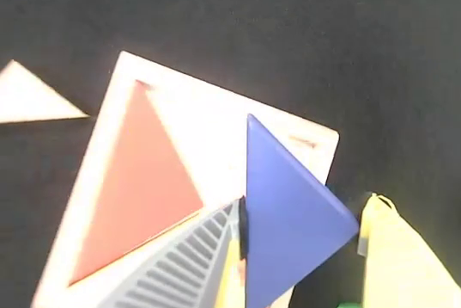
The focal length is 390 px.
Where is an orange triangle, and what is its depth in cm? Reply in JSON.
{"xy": [148, 194], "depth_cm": 19.2}
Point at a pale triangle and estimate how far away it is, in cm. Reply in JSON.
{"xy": [27, 99], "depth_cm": 17.5}
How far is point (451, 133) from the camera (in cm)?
26.6
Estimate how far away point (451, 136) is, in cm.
26.6
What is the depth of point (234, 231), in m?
0.111
